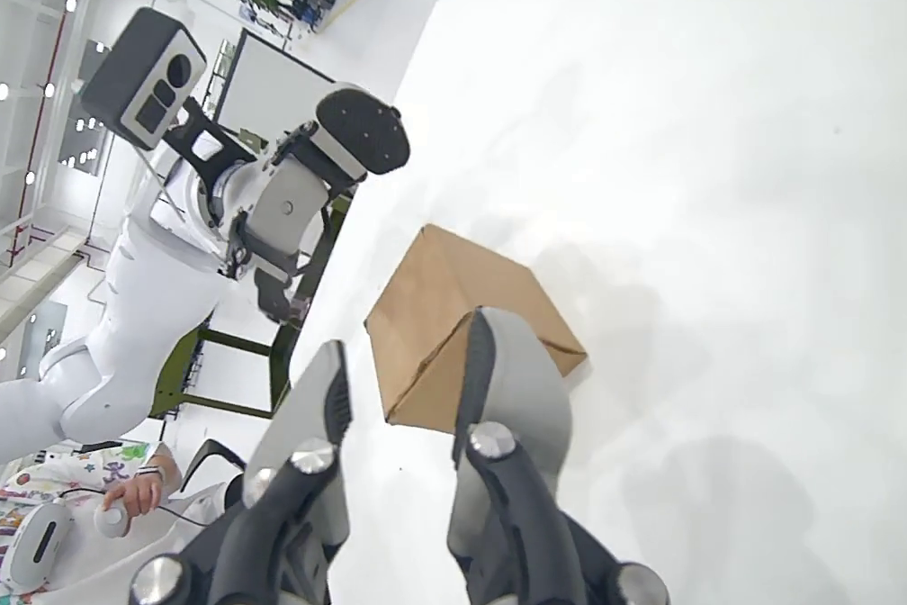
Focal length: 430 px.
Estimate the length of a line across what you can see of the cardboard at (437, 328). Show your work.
Physical span ~ 10.7 cm
Opposite edges: (375, 360), (536, 280)
Span in the image = sqrt((536 - 375)**2 + (360 - 280)**2) = 180 px
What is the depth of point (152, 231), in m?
0.384
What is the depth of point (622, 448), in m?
0.194
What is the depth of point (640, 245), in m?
0.210
